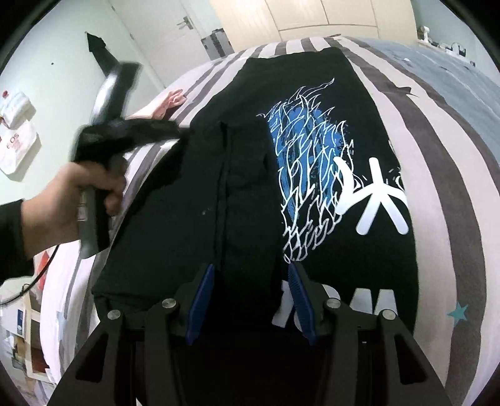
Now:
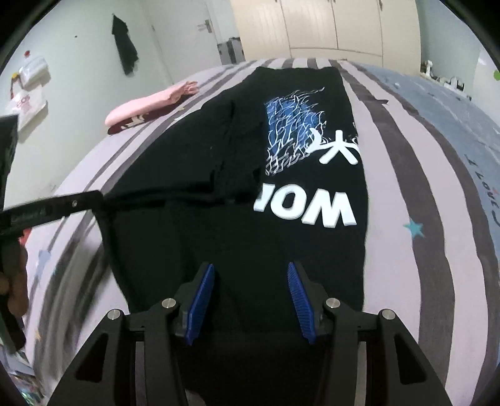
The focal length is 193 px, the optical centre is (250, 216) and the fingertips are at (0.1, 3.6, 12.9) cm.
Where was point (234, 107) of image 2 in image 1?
[226, 132]
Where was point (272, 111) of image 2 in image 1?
[277, 127]
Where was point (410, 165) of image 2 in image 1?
[460, 204]
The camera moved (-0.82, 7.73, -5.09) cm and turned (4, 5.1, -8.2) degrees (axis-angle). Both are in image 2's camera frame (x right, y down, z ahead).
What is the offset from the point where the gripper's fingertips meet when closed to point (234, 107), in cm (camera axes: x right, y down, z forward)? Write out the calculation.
Same point in image 1: (226, 132)
Lens distortion: too large to triangulate
Estimated depth ≈ 26.2 cm
Right of the camera ≈ -2.5 cm
Down from the camera ≈ -16.6 cm
Offset = (right, down, depth) - fingertips = (-2.5, -16.6, 26.2) - (0.1, 3.6, 12.9) = (-2.6, -20.2, 13.3) cm
Between the fingers? no
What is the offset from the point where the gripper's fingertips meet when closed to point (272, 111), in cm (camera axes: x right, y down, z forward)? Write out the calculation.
Same point in image 1: (277, 127)
Lens distortion: too large to triangulate
Estimated depth ≈ 25.7 cm
Right of the camera ≈ 3.4 cm
Down from the camera ≈ -15.7 cm
Offset = (right, down, depth) - fingertips = (3.4, -15.7, 25.7) - (0.1, 3.6, 12.9) = (3.3, -19.3, 12.8) cm
Between the fingers? no
